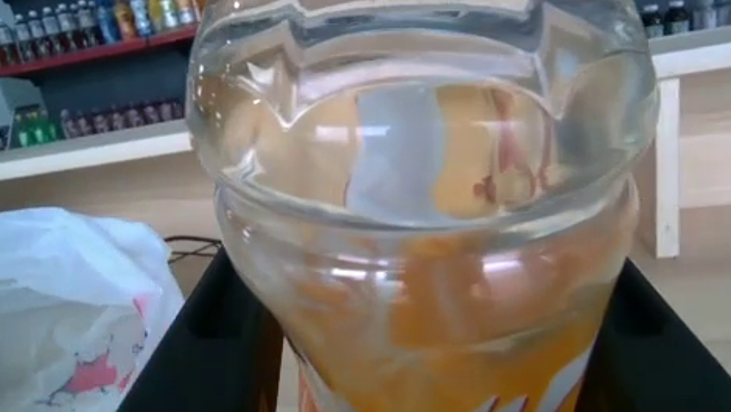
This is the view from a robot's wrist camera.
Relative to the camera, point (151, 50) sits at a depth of 210.4 cm.
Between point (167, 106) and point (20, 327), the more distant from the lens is point (167, 106).
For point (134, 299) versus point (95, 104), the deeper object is point (95, 104).
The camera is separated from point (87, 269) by 44.5 cm.
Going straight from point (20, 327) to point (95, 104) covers 205.2 cm.
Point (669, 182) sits 42.6 cm from the camera.
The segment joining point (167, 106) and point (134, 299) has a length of 189.5 cm.
